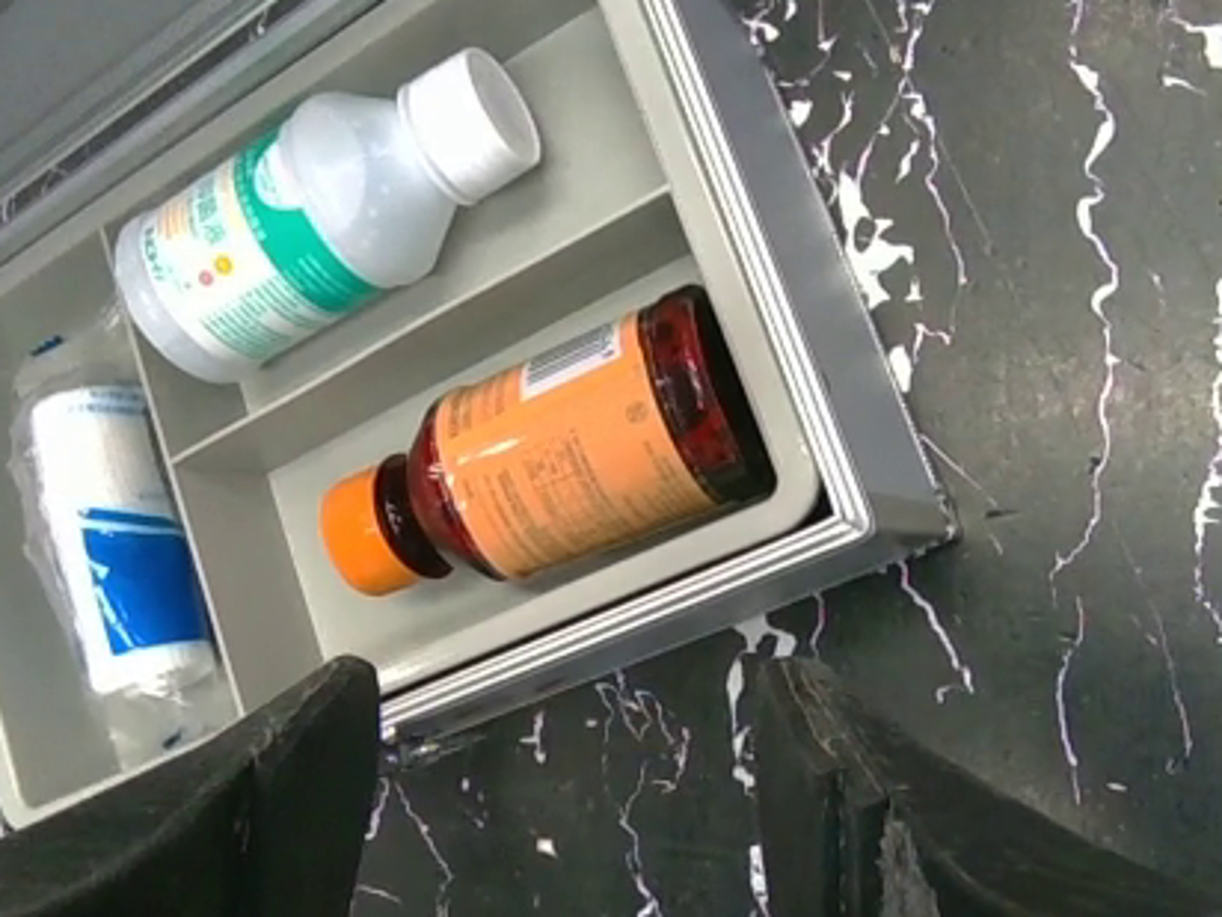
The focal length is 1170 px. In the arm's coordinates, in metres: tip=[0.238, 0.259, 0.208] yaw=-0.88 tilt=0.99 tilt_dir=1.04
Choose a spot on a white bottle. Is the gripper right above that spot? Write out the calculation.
White bottle: at (333, 212)
Spot straight below the gripper: (900, 621)
Error right in the image ≈ -0.095 m
Error up in the image ≈ 0.091 m
Image right, in the arm's axes = (cos(yaw), sin(yaw)) = (cos(-0.88), sin(-0.88)) = (0.637, -0.771)
Image up, in the arm's axes = (-sin(yaw), cos(yaw)) = (0.771, 0.637)
Move = error right × image right + error up × image up = -0.095 × (0.637, -0.771) + 0.091 × (0.771, 0.637) = (0.010, 0.131) m
New position = tip + move = (0.238, 0.259) + (0.010, 0.131) = (0.248, 0.390) m
Distance to move = √(0.010² + 0.131²) = 0.131 m
Lined up (within 0.02 m)? 0.131 ≥ 0.02, so no
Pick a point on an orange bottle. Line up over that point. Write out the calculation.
Orange bottle: at (609, 440)
Spot straight below the gripper: (900, 621)
Error right in the image ≈ -0.028 m
Error up in the image ≈ 0.039 m
Image right, in the arm's axes = (cos(yaw), sin(yaw)) = (cos(-0.88), sin(-0.88)) = (0.637, -0.771)
Image up, in the arm's axes = (-sin(yaw), cos(yaw)) = (0.771, 0.637)
Move = error right × image right + error up × image up = -0.028 × (0.637, -0.771) + 0.039 × (0.771, 0.637) = (0.012, 0.046) m
New position = tip + move = (0.238, 0.259) + (0.012, 0.046) = (0.250, 0.305) m
Distance to move = √(0.012² + 0.046²) = 0.048 m
Lined up to begin with (within 0.02 m)? 0.048 ≥ 0.02, so no
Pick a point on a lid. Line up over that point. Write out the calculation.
Lid: at (464, 108)
Spot straight below the gripper: (900, 621)
Error right in the image ≈ -0.065 m
Error up in the image ≈ 0.111 m
Image right, in the arm's axes = (cos(yaw), sin(yaw)) = (cos(-0.88), sin(-0.88)) = (0.637, -0.771)
Image up, in the arm's axes = (-sin(yaw), cos(yaw)) = (0.771, 0.637)
Move = error right × image right + error up × image up = -0.065 × (0.637, -0.771) + 0.111 × (0.771, 0.637) = (0.044, 0.121) m
New position = tip + move = (0.238, 0.259) + (0.044, 0.121) = (0.282, 0.380) m
Distance to move = √(0.044² + 0.121²) = 0.129 m
Lined up to begin with (within 0.02 m)? 0.129 ≥ 0.02, so no
